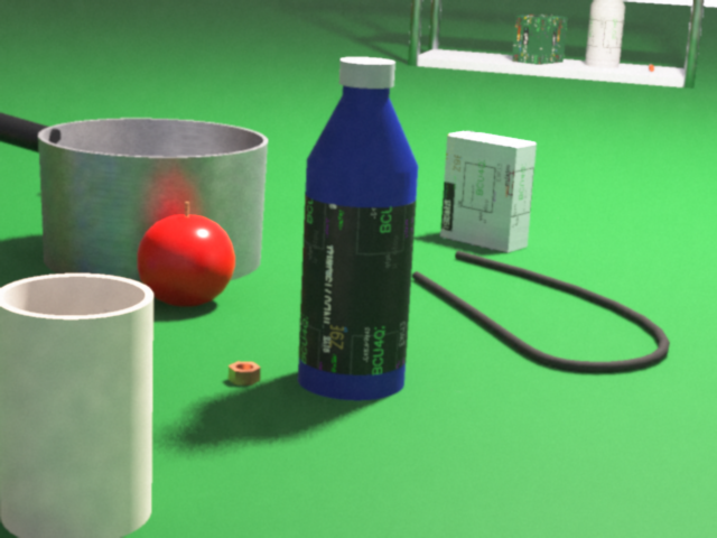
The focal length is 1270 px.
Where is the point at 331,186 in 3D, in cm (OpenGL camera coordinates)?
(-1.5, 4.4, -68.6)

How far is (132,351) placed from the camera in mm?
528

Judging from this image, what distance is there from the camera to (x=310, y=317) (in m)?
0.713

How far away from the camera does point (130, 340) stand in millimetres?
526

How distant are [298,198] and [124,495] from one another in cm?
69.3

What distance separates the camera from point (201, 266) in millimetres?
836

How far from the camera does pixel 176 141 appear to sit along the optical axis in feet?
3.411

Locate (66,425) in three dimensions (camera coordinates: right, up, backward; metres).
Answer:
(-0.119, -0.064, -0.521)

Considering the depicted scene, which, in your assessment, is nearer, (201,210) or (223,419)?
(223,419)

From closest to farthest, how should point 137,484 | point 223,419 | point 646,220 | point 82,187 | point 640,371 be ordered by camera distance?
point 137,484 → point 223,419 → point 640,371 → point 82,187 → point 646,220

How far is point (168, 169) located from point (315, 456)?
0.313 meters

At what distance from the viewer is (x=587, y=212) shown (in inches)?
48.09

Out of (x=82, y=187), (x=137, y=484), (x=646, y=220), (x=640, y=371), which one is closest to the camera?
(x=137, y=484)

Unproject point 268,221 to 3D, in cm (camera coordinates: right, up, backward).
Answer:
(-7.9, 4.2, -111.9)

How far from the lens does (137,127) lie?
3.388 feet

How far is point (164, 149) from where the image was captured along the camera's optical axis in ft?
3.415

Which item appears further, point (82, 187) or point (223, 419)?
point (82, 187)

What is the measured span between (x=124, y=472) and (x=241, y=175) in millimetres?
408

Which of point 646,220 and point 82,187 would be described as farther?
point 646,220

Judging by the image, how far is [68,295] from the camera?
57.0 cm

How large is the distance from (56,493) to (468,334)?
0.371 m

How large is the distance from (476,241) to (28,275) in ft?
1.215

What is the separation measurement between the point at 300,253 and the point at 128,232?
6.76 inches
